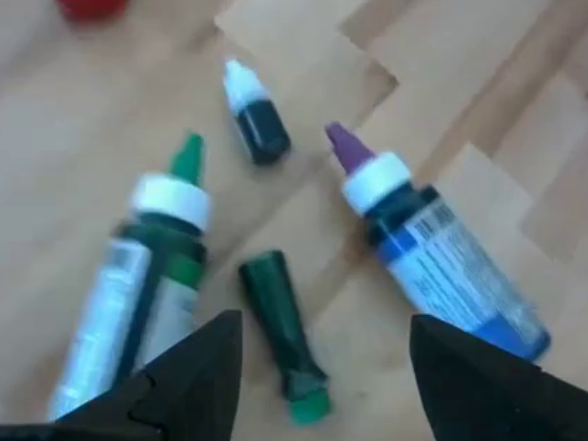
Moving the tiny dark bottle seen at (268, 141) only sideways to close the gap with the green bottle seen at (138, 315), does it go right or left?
left
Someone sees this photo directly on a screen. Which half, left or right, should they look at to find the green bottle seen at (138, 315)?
left
